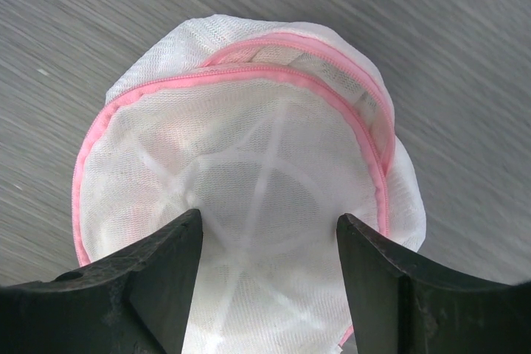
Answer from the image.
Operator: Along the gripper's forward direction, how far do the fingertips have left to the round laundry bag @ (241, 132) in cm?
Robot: 2.0
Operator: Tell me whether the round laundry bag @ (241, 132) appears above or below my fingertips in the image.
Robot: above
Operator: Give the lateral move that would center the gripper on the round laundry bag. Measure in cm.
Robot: 1.1 left
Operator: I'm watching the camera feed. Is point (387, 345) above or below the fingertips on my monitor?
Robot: below
